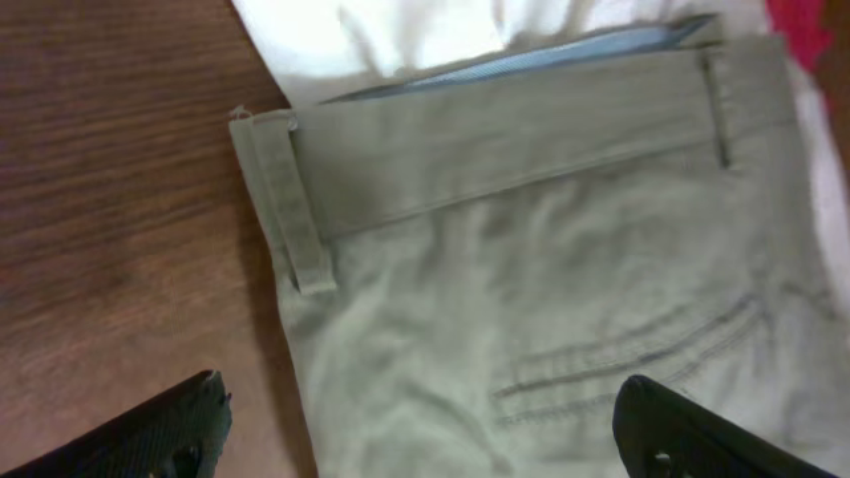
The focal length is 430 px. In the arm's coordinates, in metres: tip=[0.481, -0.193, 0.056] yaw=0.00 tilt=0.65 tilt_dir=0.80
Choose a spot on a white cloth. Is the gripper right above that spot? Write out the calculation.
White cloth: at (340, 47)
Where the gripper would land: (351, 350)
Error right in the picture ≈ -0.006 m
Error up in the picture ≈ 0.095 m
Picture right, in the arm's axes = (cos(yaw), sin(yaw)) = (cos(0.00), sin(0.00)) = (1.000, 0.000)
Picture up, in the arm's axes = (-sin(yaw), cos(yaw)) = (0.000, 1.000)
Move = error right × picture right + error up × picture up = -0.006 × (1.000, 0.000) + 0.095 × (0.000, 1.000) = (-0.006, 0.095) m
Target = tip + move = (0.481, -0.193) + (-0.006, 0.095) = (0.475, -0.098) m
Distance to move = √((-0.006)² + 0.095²) = 0.095 m
Lined up (within 0.02 m)? 0.095 ≥ 0.02, so no
